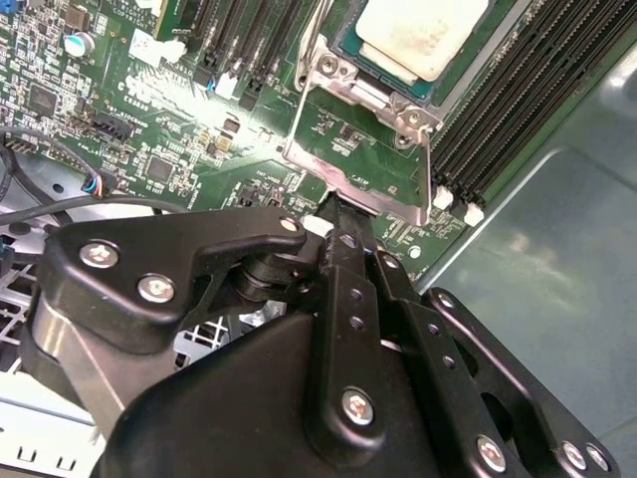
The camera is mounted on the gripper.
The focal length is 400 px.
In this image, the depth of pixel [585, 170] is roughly 171 millimeters.
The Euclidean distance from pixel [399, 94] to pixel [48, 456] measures 250 millimeters.
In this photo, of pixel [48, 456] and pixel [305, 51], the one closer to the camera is pixel [305, 51].
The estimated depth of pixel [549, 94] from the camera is 183 millimeters.
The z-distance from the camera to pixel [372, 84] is 176 millimeters.
